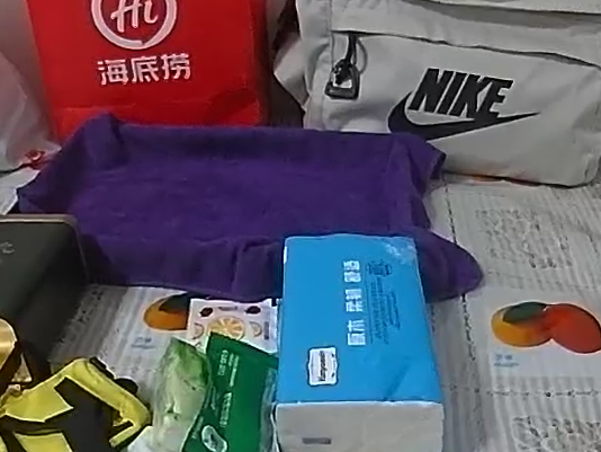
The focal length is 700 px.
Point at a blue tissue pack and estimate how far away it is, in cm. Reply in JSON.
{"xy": [356, 398], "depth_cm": 34.5}
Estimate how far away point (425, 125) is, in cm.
61.0
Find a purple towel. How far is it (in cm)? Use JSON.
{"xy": [199, 210], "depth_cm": 60.6}
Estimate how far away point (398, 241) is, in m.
0.448
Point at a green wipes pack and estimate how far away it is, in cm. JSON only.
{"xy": [231, 439], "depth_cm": 36.5}
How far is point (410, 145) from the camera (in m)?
0.605
